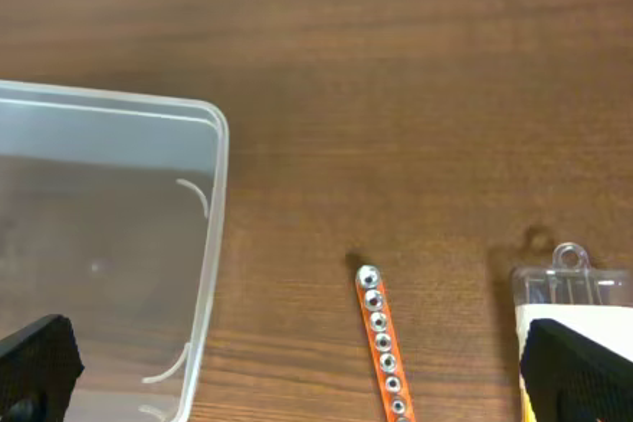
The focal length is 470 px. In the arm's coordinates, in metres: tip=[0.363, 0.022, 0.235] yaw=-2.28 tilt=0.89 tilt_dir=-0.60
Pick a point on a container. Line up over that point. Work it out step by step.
Container: pixel (32, 193)
Spot straight below the gripper: (348, 378)
Error right in the image ≈ -0.268 m
Error up in the image ≈ 0.147 m
Image right, in the arm's axes = (cos(yaw), sin(yaw)) = (cos(-2.28), sin(-2.28)) = (-0.651, -0.759)
Image up, in the arm's axes = (-sin(yaw), cos(yaw)) = (0.759, -0.651)
Move = error right × image right + error up × image up = -0.268 × (-0.651, -0.759) + 0.147 × (0.759, -0.651) = (0.286, 0.108) m
Target = tip + move = (0.363, 0.022) + (0.286, 0.108) = (0.649, 0.130) m
Length of the move = √(0.286² + 0.108²) = 0.306 m
Lined up to begin with (within 0.02 m)? 0.306 ≥ 0.02, so no
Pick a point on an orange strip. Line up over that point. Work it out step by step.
Orange strip: pixel (403, 393)
Spot straight below the gripper: (348, 378)
Error right in the image ≈ 0.036 m
Error up in the image ≈ -0.010 m
Image right, in the arm's axes = (cos(yaw), sin(yaw)) = (cos(-2.28), sin(-2.28)) = (-0.651, -0.759)
Image up, in the arm's axes = (-sin(yaw), cos(yaw)) = (0.759, -0.651)
Move = error right × image right + error up × image up = 0.036 × (-0.651, -0.759) + (-0.010) × (0.759, -0.651) = (-0.031, -0.021) m
Target = tip + move = (0.363, 0.022) + (-0.031, -0.021) = (0.332, 0.001) m
Length of the move = √((-0.031)² + (-0.021)²) = 0.037 m
Lined up to begin with (within 0.02 m)? 0.037 ≥ 0.02, so no
